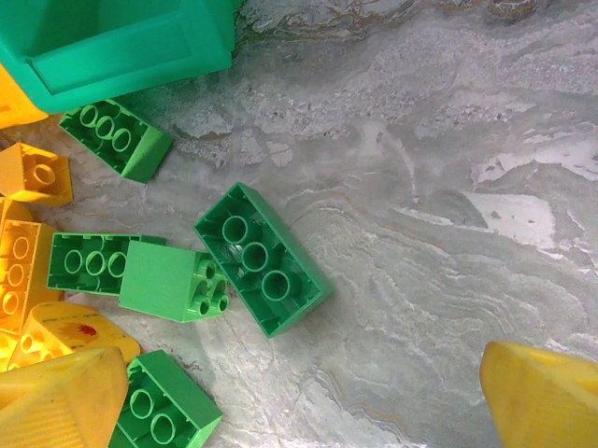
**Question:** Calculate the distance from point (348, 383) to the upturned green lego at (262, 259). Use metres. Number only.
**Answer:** 0.068

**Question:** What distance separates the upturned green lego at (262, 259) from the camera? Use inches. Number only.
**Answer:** 6.7

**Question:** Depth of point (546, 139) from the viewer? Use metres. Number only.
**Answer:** 0.147

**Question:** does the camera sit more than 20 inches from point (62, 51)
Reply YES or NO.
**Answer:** NO.

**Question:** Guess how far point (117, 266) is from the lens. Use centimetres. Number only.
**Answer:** 19.1

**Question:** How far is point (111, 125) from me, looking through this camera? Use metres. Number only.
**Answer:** 0.210

